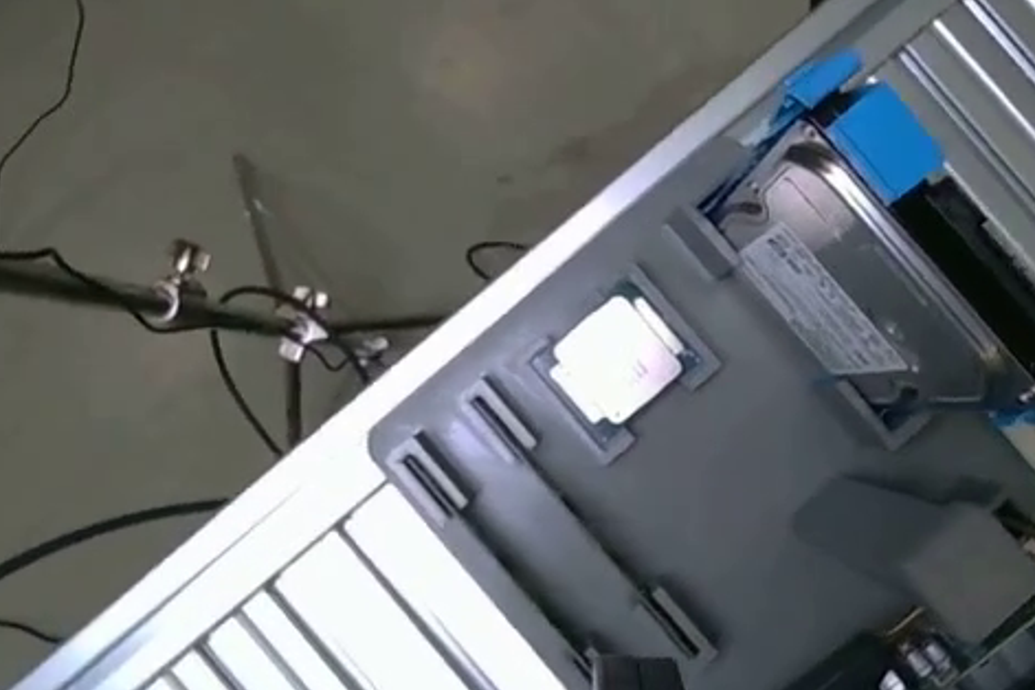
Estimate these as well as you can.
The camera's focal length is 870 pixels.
Tapping the hard drive on its right side as the camera sees it: will that move the hard drive away from the processor chip seen at column 622, row 357?
=> no
If the image centre were the origin and the x-axis pointed left, would the hard drive's x value be positive or negative?
=> negative
A card covers exactly one half of the image, right or left. Which half must it be if the part of the grey tray seen at column 787, row 458 is hidden?
=> right
